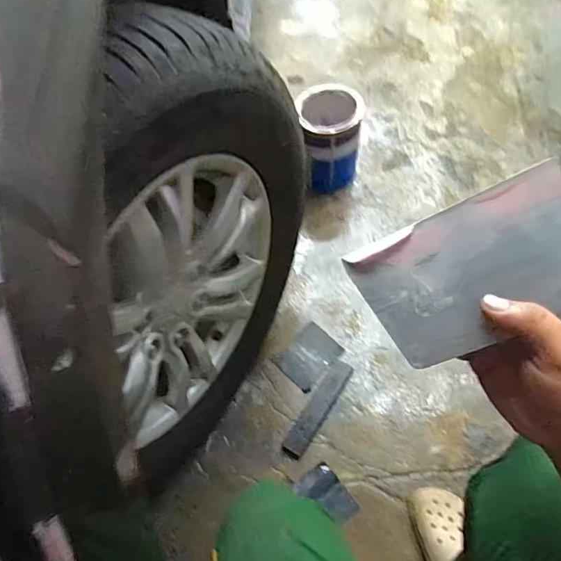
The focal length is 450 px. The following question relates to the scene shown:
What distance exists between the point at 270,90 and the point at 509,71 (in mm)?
1211

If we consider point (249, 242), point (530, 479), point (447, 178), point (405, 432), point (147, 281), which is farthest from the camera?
point (447, 178)

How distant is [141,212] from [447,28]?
1536mm

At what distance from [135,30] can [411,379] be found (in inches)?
32.76

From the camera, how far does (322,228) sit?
1243 millimetres

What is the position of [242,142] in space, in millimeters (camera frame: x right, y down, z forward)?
(-53, -183, 632)

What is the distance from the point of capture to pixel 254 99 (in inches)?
23.49

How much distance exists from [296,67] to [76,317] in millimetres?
1465

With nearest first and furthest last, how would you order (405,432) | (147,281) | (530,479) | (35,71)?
(35,71)
(530,479)
(147,281)
(405,432)

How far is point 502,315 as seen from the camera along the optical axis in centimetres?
30.3

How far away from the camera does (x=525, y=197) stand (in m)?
0.315

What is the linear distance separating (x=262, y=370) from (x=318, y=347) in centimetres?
14.1

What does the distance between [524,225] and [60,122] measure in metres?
0.363

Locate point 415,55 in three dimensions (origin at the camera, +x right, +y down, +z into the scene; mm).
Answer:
(433, -727, 1619)

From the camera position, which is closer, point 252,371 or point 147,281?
point 147,281

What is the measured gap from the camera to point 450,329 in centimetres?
32.9

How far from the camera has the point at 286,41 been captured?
1.742 meters

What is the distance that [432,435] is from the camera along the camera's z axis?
942mm

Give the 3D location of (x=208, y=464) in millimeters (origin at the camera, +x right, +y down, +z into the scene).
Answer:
(-154, 395, 918)

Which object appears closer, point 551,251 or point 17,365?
point 17,365

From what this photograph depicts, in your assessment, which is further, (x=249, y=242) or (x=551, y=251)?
(x=249, y=242)

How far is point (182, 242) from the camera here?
61.1cm

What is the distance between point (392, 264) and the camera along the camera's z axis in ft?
1.108
